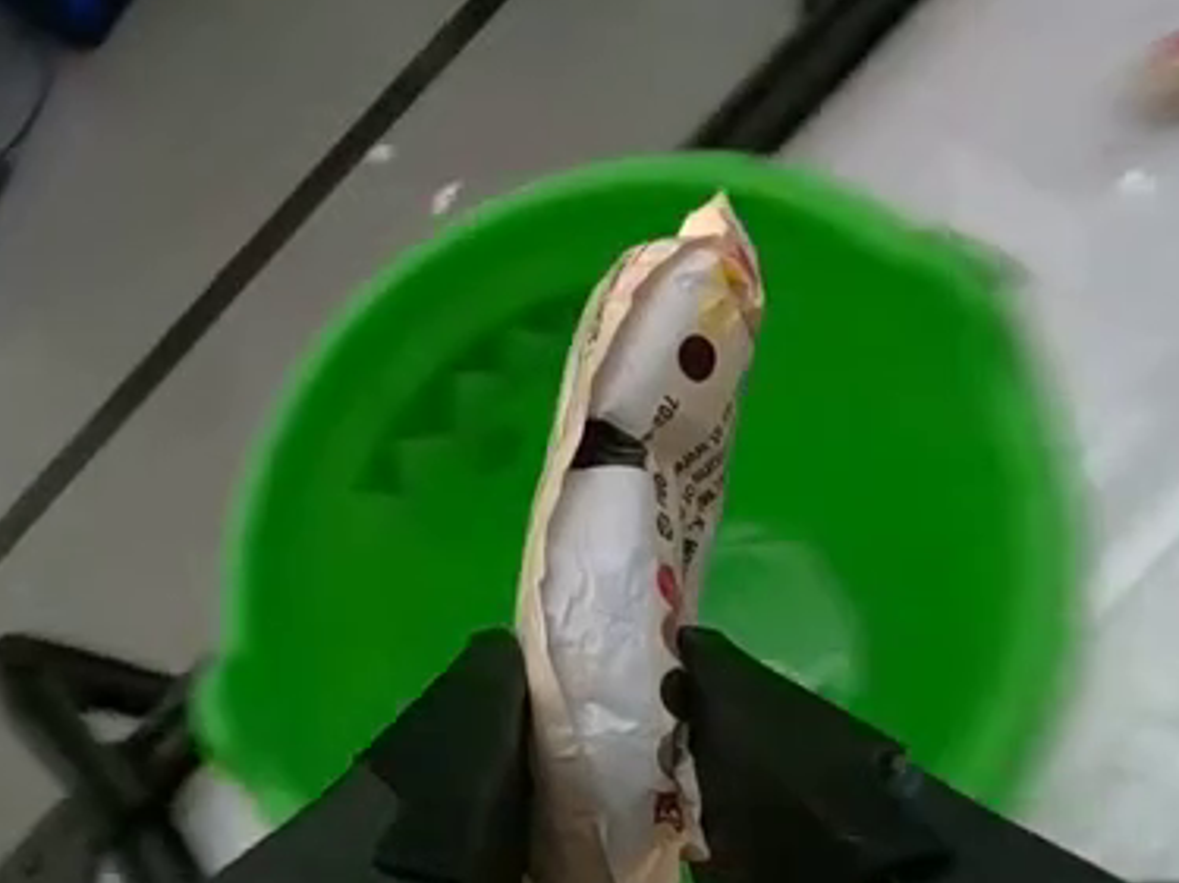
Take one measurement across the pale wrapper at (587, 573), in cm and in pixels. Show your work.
Real span ≈ 1.9 cm
Edges: (523, 567), (699, 586)
Span in the image = sqrt((699 - 523)^2 + (586 - 567)^2) = 177 px
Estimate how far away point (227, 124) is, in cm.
200.4
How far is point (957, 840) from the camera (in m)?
0.063
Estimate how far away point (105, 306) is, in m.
1.985
